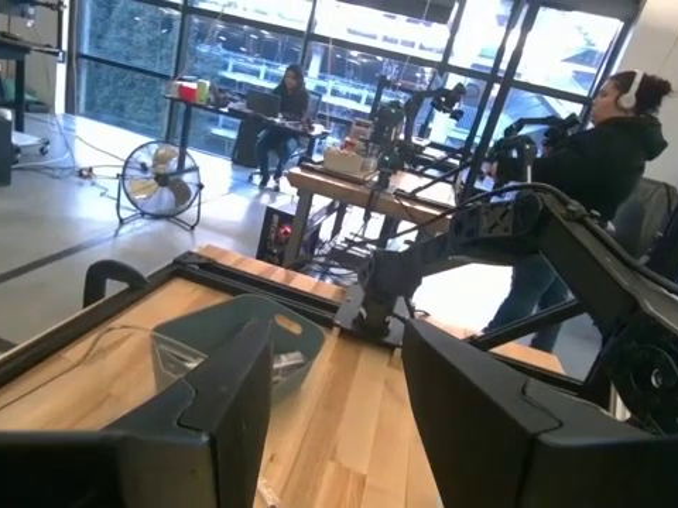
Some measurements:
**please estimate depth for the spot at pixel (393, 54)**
13.7 feet.

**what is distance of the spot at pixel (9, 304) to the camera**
6.6 feet.

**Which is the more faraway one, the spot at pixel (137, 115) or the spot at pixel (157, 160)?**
The spot at pixel (137, 115).

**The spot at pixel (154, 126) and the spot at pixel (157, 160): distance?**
5.3 feet.

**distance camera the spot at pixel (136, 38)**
15.3 feet.

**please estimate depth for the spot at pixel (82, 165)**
13.4 feet.

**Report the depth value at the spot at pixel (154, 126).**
15.9 feet.

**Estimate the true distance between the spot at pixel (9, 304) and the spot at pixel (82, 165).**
8.1 feet.

